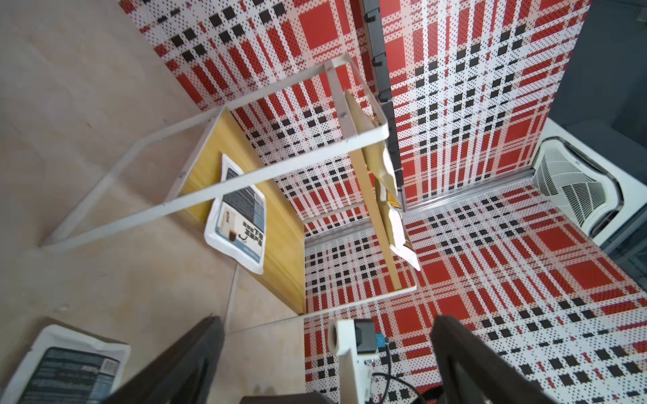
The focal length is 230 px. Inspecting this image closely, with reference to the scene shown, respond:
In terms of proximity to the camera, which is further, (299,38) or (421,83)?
(421,83)

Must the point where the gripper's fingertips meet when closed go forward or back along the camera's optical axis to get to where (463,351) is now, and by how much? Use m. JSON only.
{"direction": "back", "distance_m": 0.021}

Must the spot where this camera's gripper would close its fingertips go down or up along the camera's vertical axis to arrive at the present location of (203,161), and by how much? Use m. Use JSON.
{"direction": "up", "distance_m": 0.092}

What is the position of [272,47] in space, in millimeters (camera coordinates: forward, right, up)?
(531, -127, 333)

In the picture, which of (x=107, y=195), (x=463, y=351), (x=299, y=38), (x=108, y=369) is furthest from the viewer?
(x=299, y=38)

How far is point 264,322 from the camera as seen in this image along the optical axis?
55.7 centimetres

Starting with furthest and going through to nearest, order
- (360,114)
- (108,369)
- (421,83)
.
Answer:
(421,83) → (108,369) → (360,114)

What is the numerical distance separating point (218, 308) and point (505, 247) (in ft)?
2.826

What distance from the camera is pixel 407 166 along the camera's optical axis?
79.8cm

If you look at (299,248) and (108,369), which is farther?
(299,248)

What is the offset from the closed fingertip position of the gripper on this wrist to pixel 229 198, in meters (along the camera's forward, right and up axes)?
(0.172, -0.115, 0.052)

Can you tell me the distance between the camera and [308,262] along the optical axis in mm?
982

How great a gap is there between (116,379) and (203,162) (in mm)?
245

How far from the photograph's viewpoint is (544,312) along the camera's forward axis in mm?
621

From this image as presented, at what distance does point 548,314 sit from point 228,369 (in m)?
0.804

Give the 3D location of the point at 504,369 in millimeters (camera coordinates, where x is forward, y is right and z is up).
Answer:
(63, 49, -44)

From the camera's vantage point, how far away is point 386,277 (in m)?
0.829

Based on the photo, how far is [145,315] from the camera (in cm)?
30.6

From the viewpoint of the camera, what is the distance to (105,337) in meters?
0.261

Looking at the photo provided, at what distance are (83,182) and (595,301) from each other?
109.8 centimetres

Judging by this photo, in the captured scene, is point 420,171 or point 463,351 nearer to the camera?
point 463,351

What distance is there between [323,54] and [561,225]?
0.886 metres

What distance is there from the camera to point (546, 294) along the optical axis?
0.643 meters

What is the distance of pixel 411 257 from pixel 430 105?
1.554 ft

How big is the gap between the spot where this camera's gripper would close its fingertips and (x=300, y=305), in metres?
0.329

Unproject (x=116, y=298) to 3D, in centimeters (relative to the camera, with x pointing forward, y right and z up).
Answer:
(28.2, -26.1, -11.5)

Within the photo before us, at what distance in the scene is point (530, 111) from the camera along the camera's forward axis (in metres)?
0.703
